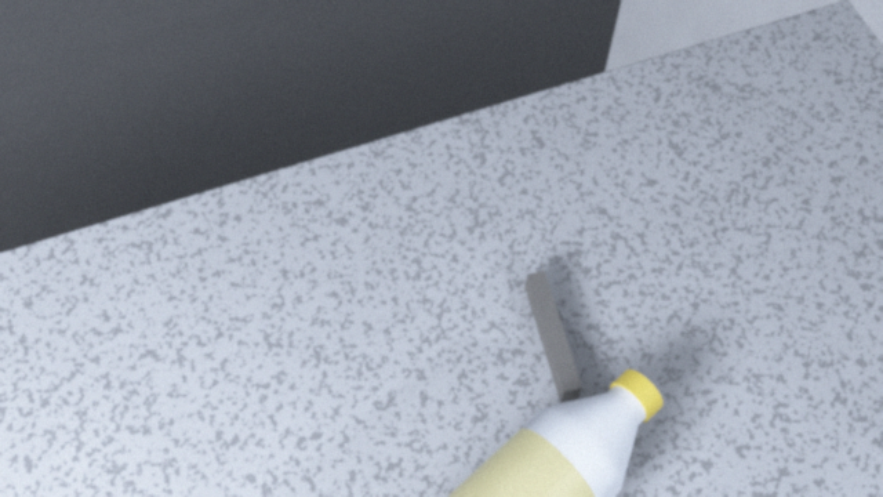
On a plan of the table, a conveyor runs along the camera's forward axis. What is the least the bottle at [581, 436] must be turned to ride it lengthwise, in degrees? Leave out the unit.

47

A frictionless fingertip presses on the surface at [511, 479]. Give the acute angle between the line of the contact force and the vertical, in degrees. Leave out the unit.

19

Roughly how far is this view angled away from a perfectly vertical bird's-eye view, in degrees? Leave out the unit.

29

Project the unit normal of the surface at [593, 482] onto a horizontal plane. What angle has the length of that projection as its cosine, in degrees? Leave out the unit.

48

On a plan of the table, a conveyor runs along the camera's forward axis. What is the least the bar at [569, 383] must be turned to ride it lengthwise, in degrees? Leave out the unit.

14

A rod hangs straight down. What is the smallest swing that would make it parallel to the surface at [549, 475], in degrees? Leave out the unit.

85

